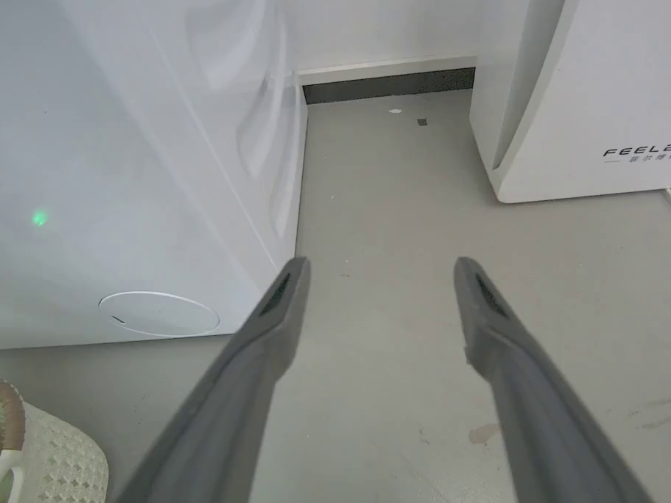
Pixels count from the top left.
[request] Compared with the spot at (610, 394), is the spot at (528, 413) closer to the camera?
[reply] yes
[request] Give the 3D distance separating the spot at (528, 413) and the spot at (610, 394). (in cm)
[reply] Best guess: 40.8 centimeters.
[request] I'd like the distance from the camera to the spot at (452, 245). (in cm)
[reply] I'd estimate 50.1 centimeters.
